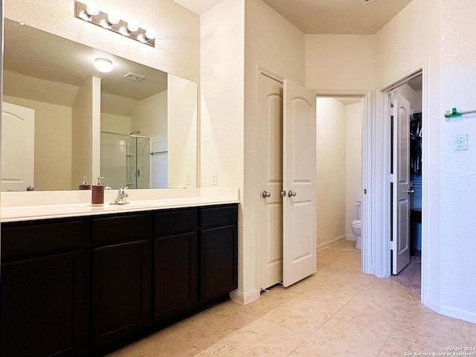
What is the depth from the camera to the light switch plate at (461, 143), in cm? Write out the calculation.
Edge pixels: (461, 134), (461, 150)
Physical size across the line of sight ≈ 12.0 cm
Size in the image = 150 − 134 = 16 px
Focal length ≈ 280 px
Depth = focal length × physical size ÷ size in the image = 280 × 12.0 ÷ 16 = 210.0 cm
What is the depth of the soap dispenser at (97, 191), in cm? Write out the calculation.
Edge pixels: (99, 176), (98, 206)
Physical size across the line of sight ≈ 20.3 cm
Size in the image = √((99 − 98)² + (206 − 176)²) = 30 px
Depth = focal length × physical size ÷ size in the image = 280 × 20.3 ÷ 30 = 189.5 cm
